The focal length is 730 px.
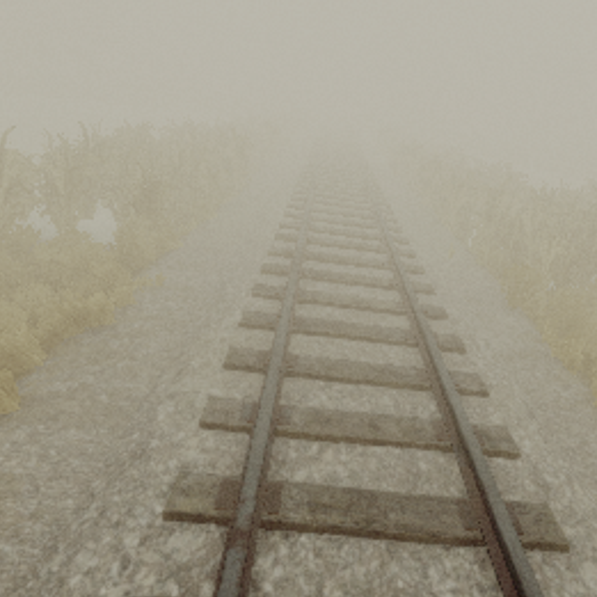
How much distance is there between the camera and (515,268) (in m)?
10.7

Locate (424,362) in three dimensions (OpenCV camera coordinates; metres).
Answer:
(1.32, 0.65, 7.38)

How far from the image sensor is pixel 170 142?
1970 cm

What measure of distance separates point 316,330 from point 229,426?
2.57 meters

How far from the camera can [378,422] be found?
234 inches

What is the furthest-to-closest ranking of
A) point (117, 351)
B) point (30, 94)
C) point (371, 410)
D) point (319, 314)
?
point (30, 94) → point (319, 314) → point (117, 351) → point (371, 410)

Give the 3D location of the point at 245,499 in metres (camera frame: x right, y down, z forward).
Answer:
(-0.27, 1.16, 4.36)

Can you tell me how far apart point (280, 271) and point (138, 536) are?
6366 mm

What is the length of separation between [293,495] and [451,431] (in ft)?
5.47

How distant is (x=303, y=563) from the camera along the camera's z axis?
13.8 feet

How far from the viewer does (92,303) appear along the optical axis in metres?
8.22

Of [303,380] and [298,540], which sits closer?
[298,540]

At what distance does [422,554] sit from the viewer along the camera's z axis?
436 centimetres

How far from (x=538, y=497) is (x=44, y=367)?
183 inches

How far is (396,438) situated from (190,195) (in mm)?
11843

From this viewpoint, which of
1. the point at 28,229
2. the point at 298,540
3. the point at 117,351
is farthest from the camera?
the point at 28,229

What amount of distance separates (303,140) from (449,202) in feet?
78.4

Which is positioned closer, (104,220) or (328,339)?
(328,339)

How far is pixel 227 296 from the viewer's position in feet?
30.3

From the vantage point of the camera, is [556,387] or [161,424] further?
[556,387]

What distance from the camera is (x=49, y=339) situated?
8.09m

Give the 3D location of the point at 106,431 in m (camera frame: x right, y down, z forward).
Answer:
(-1.39, 0.99, 5.86)
